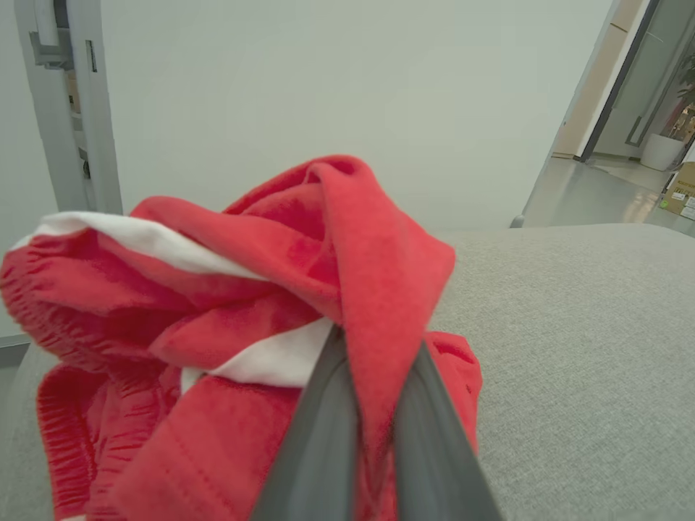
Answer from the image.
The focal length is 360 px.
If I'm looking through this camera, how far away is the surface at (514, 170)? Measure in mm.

893 mm.

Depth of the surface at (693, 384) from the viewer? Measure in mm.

273 mm.

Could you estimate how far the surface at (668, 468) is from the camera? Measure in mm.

204 mm.

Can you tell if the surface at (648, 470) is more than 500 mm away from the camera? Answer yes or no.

No.

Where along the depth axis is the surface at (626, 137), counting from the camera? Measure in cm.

373.8 cm.

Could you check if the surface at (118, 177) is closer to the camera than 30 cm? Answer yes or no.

No.

